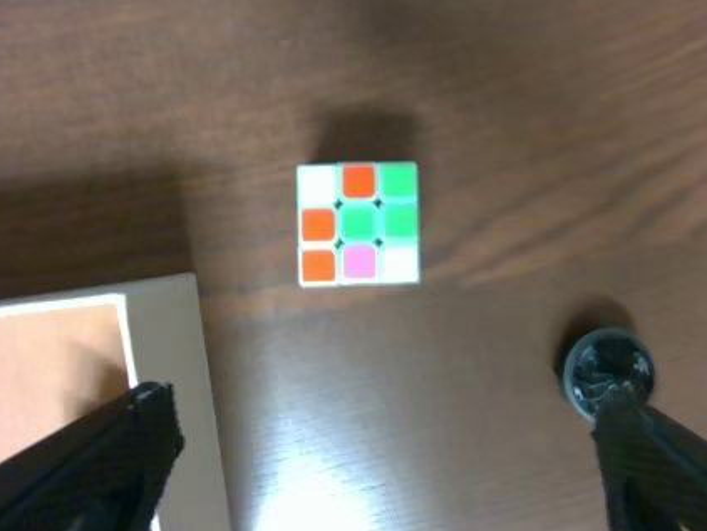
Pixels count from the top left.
[request] Would the gripper still be short of the multicoloured cube after advancing 31cm in the direction it points?
[reply] no
[request] What's the left-right separation from the fingertips to the multicoloured cube?
[reply] About 1.1cm left.
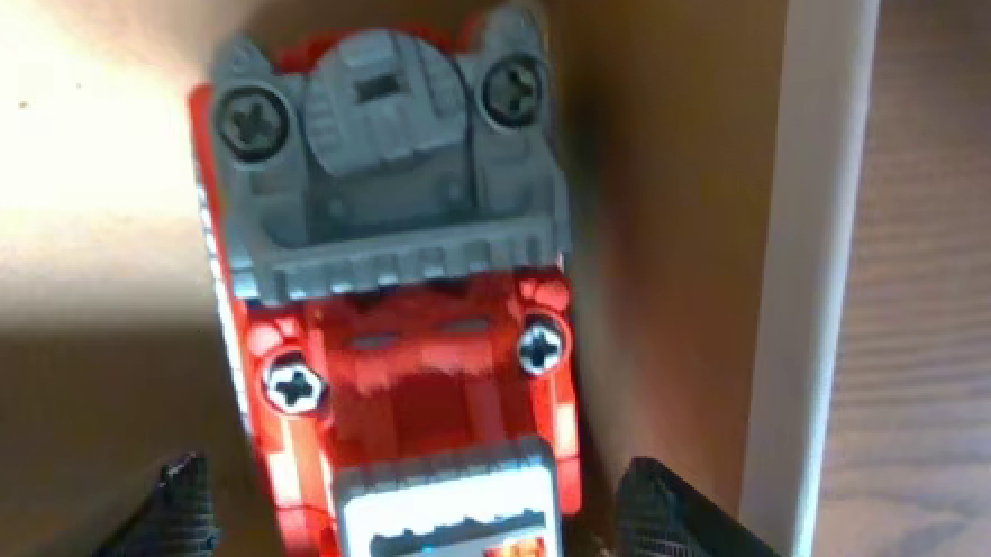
[request] Would the gripper still be short of the toy after advancing 2.5cm in the direction it points?
[reply] yes
[request] What's the left-right separation from the fingertips to the toy?
[reply] About 0.3cm left.
